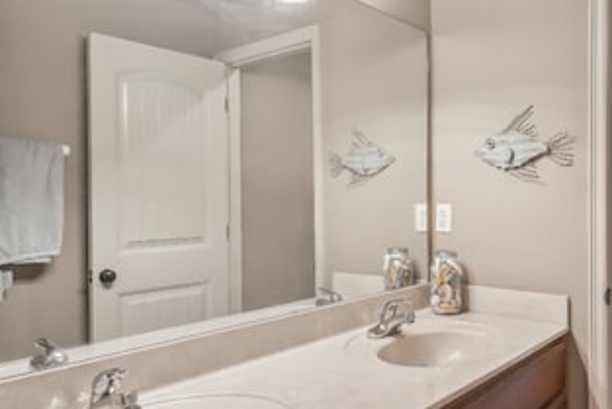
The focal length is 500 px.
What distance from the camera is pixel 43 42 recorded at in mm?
1117

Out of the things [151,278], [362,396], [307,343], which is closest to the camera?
[362,396]

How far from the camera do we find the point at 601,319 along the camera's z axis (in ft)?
4.81

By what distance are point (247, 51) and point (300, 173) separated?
1.27 ft

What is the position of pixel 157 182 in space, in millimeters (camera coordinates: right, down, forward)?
(-335, -51, 1271)

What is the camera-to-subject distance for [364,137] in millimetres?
1790

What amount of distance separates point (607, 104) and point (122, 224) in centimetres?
143

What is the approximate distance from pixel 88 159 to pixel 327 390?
0.71 meters

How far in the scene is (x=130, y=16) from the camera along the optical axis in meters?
1.23

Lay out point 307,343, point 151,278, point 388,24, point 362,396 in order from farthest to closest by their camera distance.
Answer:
point 388,24 → point 307,343 → point 151,278 → point 362,396

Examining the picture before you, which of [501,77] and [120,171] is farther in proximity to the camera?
[501,77]

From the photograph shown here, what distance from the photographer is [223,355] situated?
129 centimetres

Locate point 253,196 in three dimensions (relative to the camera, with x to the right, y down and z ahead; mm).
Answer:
(-132, -22, 1462)

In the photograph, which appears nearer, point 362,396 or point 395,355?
point 362,396

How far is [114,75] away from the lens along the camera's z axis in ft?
3.94

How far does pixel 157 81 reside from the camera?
49.8 inches

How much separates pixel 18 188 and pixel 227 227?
1.56ft

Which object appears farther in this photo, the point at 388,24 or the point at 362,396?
the point at 388,24

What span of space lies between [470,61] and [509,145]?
0.37 meters

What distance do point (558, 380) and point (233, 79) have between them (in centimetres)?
136

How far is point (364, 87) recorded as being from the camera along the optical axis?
1.78 meters

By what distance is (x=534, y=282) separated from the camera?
5.37 feet

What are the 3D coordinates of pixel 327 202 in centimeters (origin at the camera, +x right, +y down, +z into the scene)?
(9, -1, 167)
